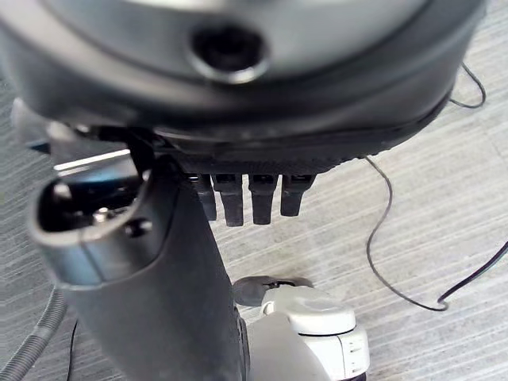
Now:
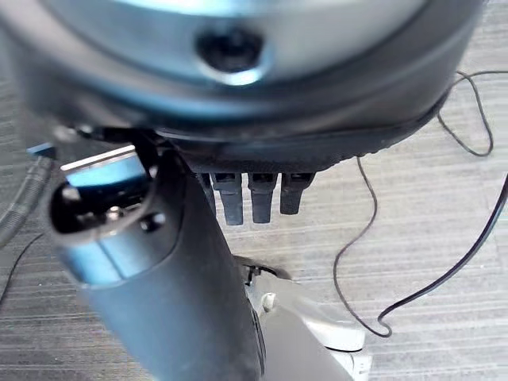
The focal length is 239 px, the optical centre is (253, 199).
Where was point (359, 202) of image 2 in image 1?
[372, 186]
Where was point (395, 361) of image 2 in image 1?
[457, 329]
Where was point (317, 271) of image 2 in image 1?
[351, 264]
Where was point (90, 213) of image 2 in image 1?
on the gripper
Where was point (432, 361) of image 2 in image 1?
[493, 320]
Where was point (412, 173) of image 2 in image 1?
[414, 143]
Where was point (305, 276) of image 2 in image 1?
[341, 272]
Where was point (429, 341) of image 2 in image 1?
[485, 301]
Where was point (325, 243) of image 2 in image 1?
[351, 235]
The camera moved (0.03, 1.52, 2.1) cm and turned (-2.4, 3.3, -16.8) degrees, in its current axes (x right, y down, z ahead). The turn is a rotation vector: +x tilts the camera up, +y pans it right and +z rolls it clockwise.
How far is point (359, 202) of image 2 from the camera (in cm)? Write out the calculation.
In image 1: (372, 186)
Lens distortion: small
With the camera's turn undone = (372, 186) rotated by (2.4, -3.3, 16.8) degrees = (356, 209)
Shift in y = 209 - 202 = 7 px, too small to triangulate
Depth ≈ 53.9 cm
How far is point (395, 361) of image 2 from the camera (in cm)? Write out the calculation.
In image 1: (457, 329)
Lens distortion: small
With the camera's turn undone = (457, 329) rotated by (2.4, -3.3, 16.8) degrees = (389, 359)
Shift in x = 389 - 395 = -6 px, too small to triangulate
Depth ≈ 48.4 cm
